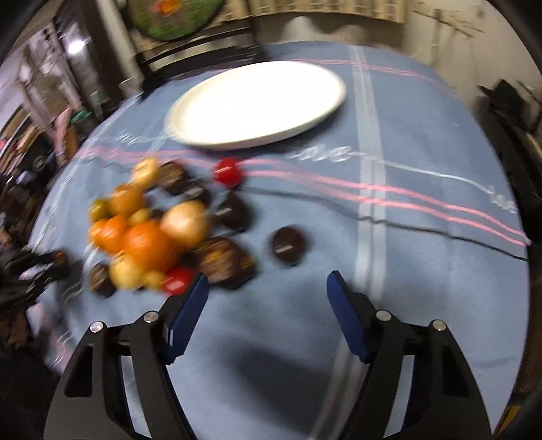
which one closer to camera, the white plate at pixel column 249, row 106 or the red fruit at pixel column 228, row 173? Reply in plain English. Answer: In the depth comparison of the white plate at pixel column 249, row 106 and the red fruit at pixel column 228, row 173, the closer one is the red fruit.
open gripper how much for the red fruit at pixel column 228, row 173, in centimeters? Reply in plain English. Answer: The width of the red fruit at pixel column 228, row 173 is 3 cm.
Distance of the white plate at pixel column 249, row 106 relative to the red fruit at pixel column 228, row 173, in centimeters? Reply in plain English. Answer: The segment joining the red fruit at pixel column 228, row 173 and the white plate at pixel column 249, row 106 has a length of 16 cm.
